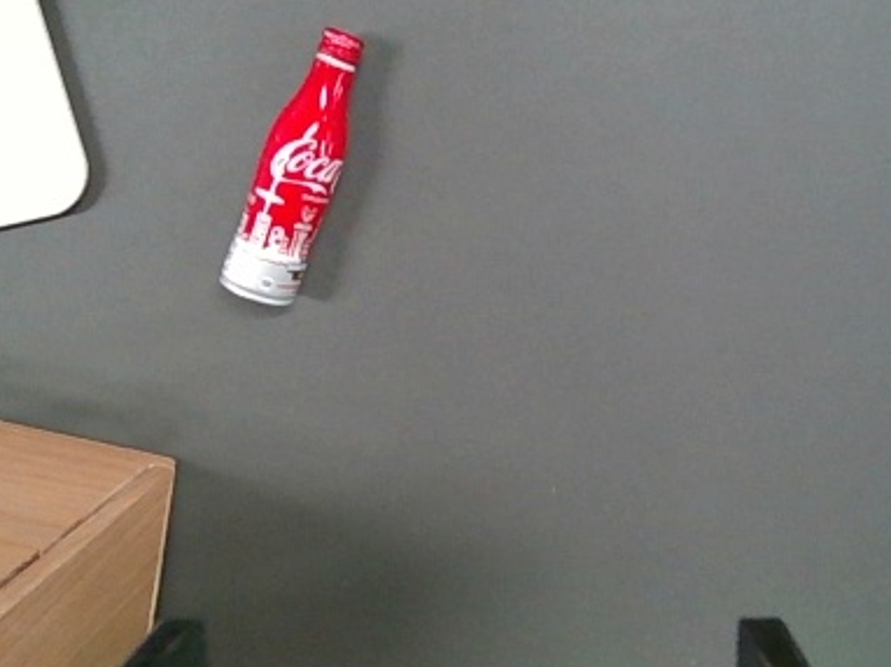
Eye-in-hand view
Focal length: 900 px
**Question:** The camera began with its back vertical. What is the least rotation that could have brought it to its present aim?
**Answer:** 78°

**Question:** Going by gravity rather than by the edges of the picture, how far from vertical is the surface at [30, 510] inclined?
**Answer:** 1°

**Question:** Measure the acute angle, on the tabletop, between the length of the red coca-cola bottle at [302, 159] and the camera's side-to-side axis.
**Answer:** 70°

